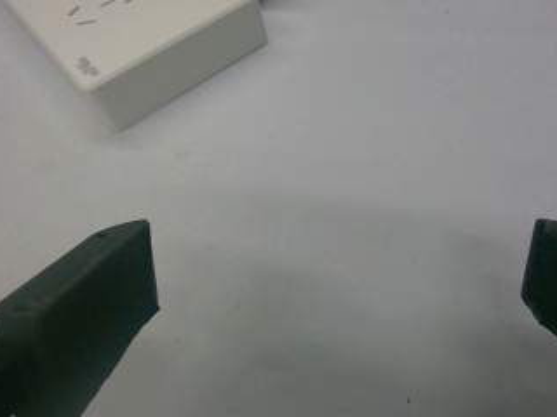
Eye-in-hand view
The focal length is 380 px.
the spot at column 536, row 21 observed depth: 0.176 meters
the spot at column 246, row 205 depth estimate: 0.141 meters
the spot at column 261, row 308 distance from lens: 0.120 meters
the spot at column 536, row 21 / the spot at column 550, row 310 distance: 0.166 meters
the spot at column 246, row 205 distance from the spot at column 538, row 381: 0.105 meters
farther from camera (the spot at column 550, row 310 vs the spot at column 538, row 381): the spot at column 538, row 381
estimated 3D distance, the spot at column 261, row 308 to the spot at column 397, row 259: 0.047 meters
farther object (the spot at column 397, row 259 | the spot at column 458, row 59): the spot at column 458, row 59
